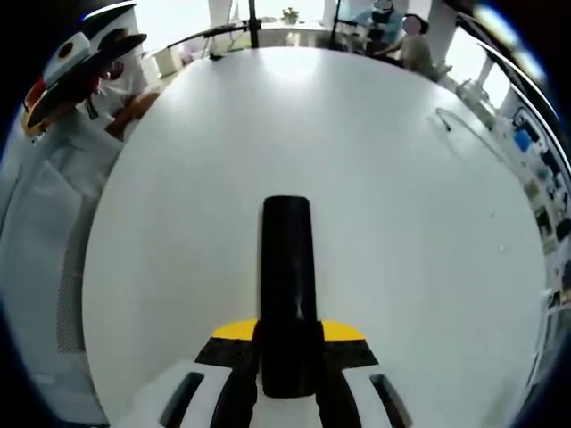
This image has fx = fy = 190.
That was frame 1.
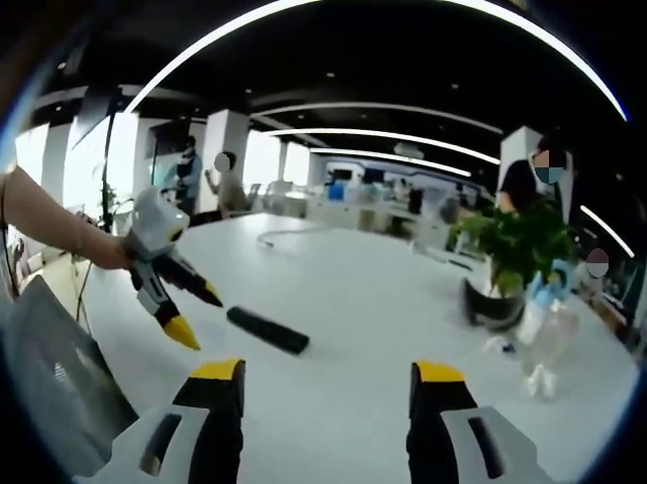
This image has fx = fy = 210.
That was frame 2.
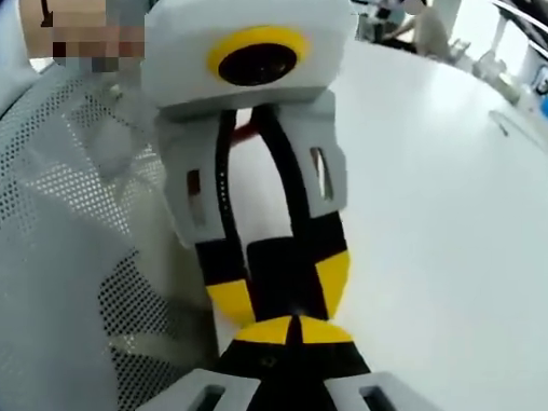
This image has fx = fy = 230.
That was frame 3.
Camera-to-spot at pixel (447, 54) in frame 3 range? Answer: 122.3 cm
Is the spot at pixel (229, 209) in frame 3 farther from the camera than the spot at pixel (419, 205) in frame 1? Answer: No
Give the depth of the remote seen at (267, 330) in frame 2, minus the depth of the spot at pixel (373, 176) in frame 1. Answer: 13.6 cm
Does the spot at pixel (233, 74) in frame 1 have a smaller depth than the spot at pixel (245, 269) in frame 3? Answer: No
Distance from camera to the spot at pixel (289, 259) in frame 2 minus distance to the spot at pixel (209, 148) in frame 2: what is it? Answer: -248.5 cm
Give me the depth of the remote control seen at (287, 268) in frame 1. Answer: 12.0 cm
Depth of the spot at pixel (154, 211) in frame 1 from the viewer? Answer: 15.5 cm
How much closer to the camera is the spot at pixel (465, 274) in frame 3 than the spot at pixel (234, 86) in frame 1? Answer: 11.7 cm
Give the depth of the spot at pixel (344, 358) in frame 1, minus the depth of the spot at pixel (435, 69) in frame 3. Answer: -44.3 cm
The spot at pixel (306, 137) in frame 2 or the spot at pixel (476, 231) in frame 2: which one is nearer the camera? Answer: The spot at pixel (476, 231) in frame 2
